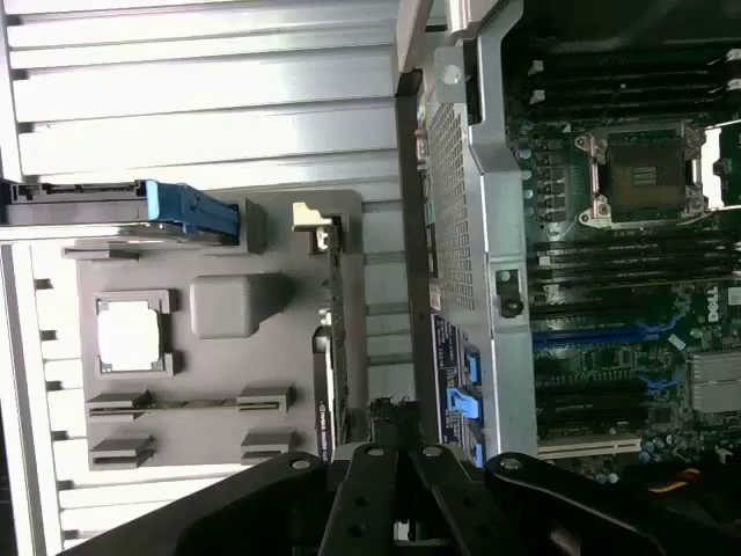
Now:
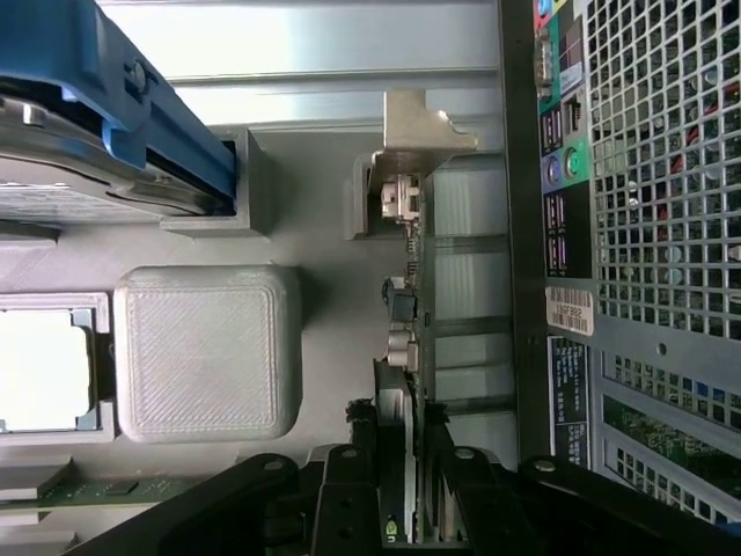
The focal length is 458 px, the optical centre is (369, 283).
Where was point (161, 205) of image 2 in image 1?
[201, 242]
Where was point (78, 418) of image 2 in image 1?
[152, 363]
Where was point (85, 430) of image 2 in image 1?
[156, 370]
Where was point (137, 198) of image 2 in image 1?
[190, 242]
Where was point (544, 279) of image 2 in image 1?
[428, 278]
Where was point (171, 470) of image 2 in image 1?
[205, 397]
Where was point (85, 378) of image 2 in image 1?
[156, 340]
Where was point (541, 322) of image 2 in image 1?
[427, 305]
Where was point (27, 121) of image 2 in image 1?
[160, 227]
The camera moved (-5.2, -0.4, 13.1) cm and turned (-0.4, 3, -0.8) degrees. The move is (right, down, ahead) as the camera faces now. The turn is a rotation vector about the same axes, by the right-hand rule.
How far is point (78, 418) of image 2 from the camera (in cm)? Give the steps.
In image 1: (152, 363)
Lens distortion: small
Corrected for the turn = (152, 363) rotated by (0.4, -3, 0.8) degrees = (121, 359)
Disparity in y = 359 − 418 = -59 px
Pixels from centre = 359 − 283 = 76 px
Depth = (focal length × move down − pixels from centre × move ahead) ÷ disparity = (458 × (-0.4) − 76 × 13.1) ÷ (-59) = (-183.2 − 995.6) ÷ (-59) = -1178.8 ÷ (-59) = 20.0 cm
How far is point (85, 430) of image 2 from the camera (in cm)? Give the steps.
In image 1: (156, 370)
Lens distortion: small
Corrected for the turn = (156, 370) rotated by (0.4, -3, 0.8) degrees = (125, 366)
Disparity in y = 366 − 430 = -64 px
Pixels from centre = 366 − 283 = 83 px
Depth = (focal length × move down − pixels from centre × move ahead) ÷ disparity = (458 × (-0.4) − 83 × 13.1) ÷ (-64) = (-183.2 − 1087.3) ÷ (-64) = -1270.5 ÷ (-64) = 19.9 cm
